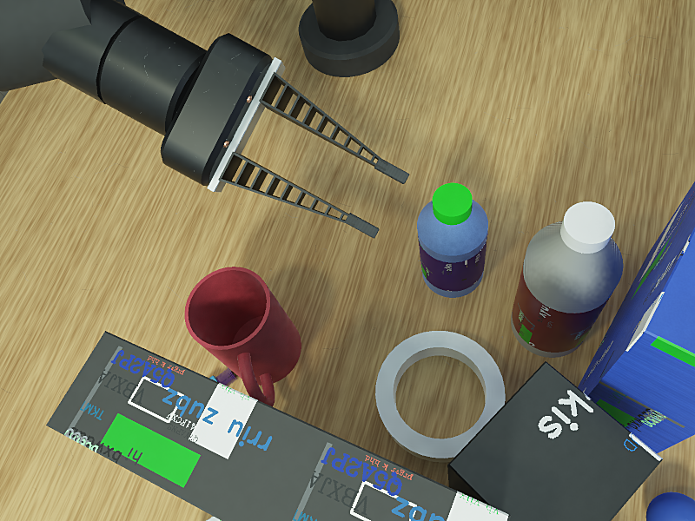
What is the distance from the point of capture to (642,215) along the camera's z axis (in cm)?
55.5

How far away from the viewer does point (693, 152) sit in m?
0.576

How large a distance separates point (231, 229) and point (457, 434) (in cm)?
30.4

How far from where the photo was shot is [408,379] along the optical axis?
1.713ft

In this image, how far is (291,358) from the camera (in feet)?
1.735

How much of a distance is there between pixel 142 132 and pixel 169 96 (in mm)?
339

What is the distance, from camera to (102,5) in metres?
0.397

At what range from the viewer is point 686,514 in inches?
16.16

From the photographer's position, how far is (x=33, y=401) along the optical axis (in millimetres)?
571

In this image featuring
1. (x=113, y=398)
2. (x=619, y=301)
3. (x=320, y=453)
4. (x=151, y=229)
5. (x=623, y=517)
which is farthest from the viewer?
(x=151, y=229)

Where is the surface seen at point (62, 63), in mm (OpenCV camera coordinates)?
(-191, -132, 399)

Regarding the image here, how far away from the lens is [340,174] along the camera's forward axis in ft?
2.067

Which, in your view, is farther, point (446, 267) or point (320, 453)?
point (446, 267)

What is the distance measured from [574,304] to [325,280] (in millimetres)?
248

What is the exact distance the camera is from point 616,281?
40.1 centimetres

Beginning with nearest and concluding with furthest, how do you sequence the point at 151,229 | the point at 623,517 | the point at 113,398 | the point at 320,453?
the point at 320,453 < the point at 113,398 < the point at 623,517 < the point at 151,229

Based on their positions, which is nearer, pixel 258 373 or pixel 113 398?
pixel 113 398

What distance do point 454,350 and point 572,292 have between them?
0.439 ft

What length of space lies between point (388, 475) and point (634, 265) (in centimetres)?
39.5

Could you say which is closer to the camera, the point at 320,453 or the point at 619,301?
the point at 320,453

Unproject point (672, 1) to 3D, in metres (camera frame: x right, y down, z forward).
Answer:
(0.362, -0.289, 0.662)

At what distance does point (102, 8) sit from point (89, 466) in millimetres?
385

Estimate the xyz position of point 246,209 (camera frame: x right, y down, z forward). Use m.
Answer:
(-0.107, -0.054, 0.630)
